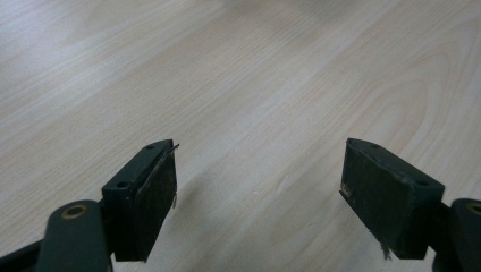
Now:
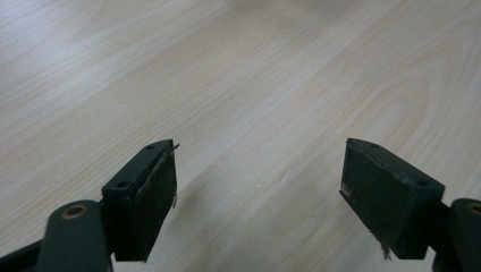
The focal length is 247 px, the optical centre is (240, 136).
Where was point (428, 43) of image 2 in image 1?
[426, 45]
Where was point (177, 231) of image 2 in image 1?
[173, 241]
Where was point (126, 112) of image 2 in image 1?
[120, 117]
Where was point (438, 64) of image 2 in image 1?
[436, 66]
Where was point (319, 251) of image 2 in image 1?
[318, 259]
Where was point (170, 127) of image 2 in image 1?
[166, 132]
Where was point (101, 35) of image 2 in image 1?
[95, 38]
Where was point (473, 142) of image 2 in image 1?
[473, 146]
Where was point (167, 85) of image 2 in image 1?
[162, 89]
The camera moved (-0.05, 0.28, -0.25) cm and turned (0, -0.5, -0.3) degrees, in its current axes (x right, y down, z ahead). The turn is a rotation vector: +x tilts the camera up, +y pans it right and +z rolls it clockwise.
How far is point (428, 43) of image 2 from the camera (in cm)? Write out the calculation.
In image 1: (426, 45)
Lens distortion: small
With the camera's turn undone = (426, 45) rotated by (0, 0.5, 0.3) degrees = (430, 45)
Parallax in x = 430 - 428 = 2 px, too small to triangulate
Depth: about 16.0 cm
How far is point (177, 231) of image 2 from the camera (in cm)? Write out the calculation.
In image 1: (173, 241)
Lens distortion: small
With the camera's turn undone = (173, 241) rotated by (0, 0.5, 0.3) degrees = (175, 240)
Parallax in y = 240 - 231 = 9 px, too small to triangulate
Depth: about 10.9 cm
